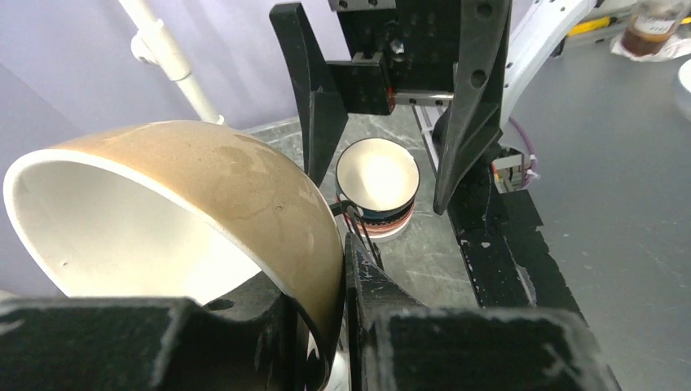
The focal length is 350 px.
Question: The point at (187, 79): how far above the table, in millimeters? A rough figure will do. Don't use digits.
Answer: two hundred fifty-seven millimetres

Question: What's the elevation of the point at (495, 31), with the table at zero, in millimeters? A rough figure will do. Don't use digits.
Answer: three hundred ninety-one millimetres

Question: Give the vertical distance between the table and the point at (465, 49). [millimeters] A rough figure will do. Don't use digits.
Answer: three hundred eighty-three millimetres

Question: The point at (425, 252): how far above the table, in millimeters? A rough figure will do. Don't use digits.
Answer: zero millimetres

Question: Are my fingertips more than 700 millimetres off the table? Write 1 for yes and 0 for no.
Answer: 0

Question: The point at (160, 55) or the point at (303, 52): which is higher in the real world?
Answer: the point at (303, 52)

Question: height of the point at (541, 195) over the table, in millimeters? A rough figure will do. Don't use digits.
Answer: zero millimetres

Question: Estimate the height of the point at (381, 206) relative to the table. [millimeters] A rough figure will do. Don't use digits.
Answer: one hundred sixteen millimetres

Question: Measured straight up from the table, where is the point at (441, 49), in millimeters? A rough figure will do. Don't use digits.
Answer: three hundred sixty-seven millimetres

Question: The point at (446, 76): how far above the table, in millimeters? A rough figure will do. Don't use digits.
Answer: three hundred thirty-seven millimetres

